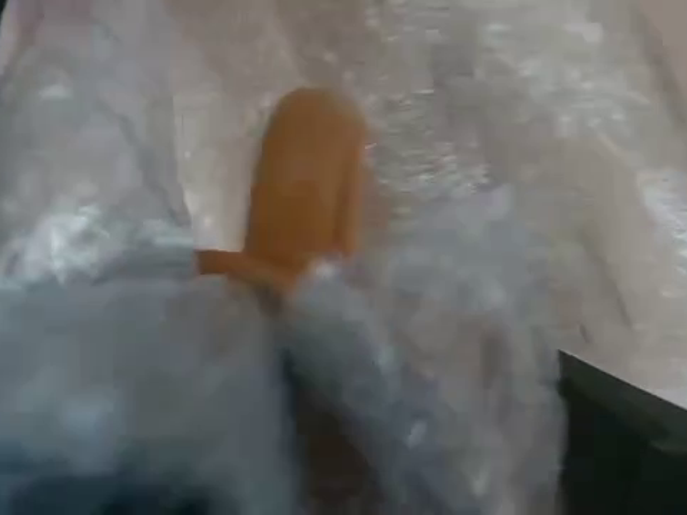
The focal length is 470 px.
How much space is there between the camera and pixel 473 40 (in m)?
0.150

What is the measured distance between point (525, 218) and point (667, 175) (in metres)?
0.044

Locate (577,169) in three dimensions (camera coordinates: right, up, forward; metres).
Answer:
(0.074, 0.028, 0.147)

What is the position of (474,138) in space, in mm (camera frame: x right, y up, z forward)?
(43, 39, 151)

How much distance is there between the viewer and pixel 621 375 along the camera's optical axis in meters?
0.147

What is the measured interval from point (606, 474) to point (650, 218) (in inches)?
4.26

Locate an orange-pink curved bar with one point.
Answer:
(301, 180)

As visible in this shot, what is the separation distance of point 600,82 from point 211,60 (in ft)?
0.425

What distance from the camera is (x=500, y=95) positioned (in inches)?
5.89

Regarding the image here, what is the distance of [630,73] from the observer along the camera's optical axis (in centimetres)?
14.3

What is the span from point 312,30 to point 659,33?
0.109 metres

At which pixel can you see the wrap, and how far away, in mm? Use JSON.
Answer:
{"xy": [485, 215], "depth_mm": 150}

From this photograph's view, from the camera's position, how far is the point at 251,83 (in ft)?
0.533

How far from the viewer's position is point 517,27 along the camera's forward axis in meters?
0.148

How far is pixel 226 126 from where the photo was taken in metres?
0.163

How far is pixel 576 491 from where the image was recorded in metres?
0.071
